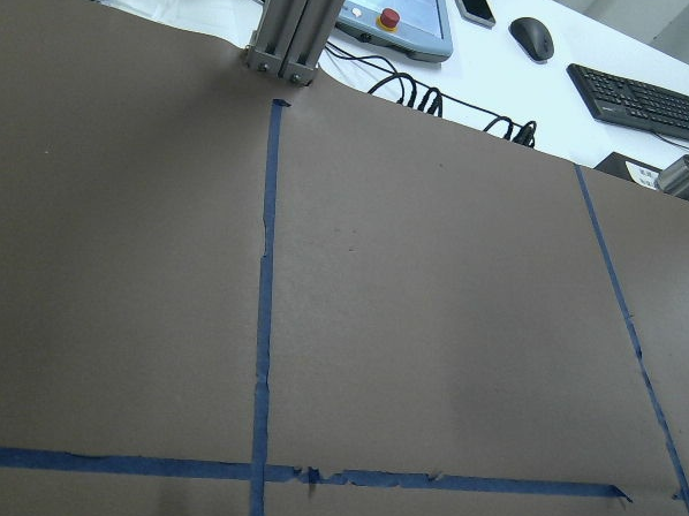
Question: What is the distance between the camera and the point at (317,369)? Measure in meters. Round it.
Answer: 0.39 m

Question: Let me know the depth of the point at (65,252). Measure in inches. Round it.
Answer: 14 in

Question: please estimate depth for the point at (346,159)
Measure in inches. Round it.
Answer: 21 in

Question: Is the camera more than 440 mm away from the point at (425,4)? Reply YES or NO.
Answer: YES

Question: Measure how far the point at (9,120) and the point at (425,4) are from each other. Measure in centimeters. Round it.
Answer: 72 cm

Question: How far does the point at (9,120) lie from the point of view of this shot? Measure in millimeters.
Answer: 398 mm

